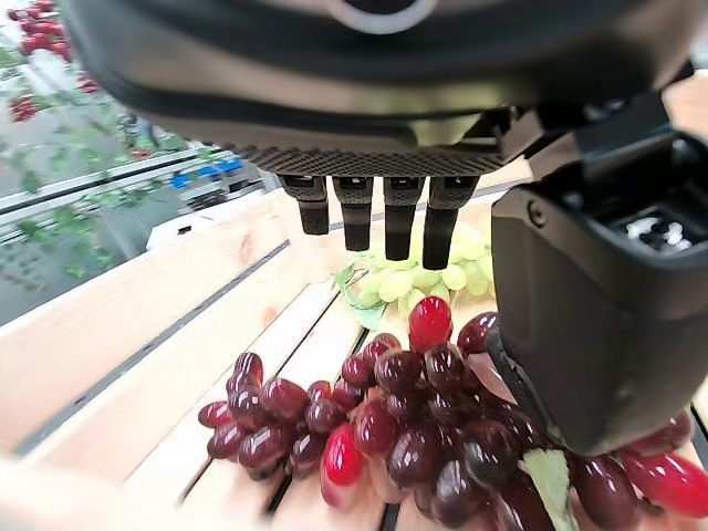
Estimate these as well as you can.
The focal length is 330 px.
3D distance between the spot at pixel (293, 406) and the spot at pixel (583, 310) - 0.157 meters
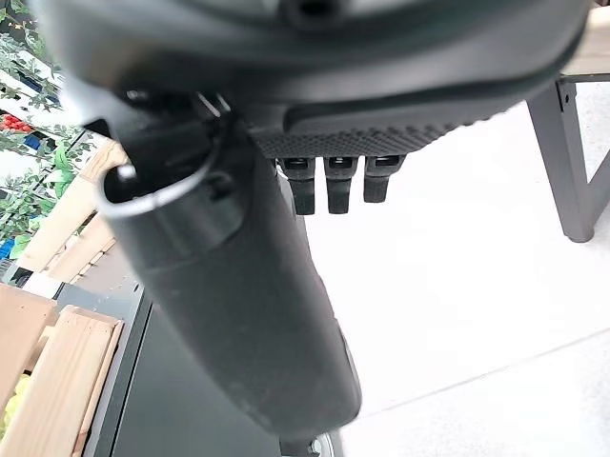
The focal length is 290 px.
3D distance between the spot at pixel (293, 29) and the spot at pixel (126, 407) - 0.421 meters
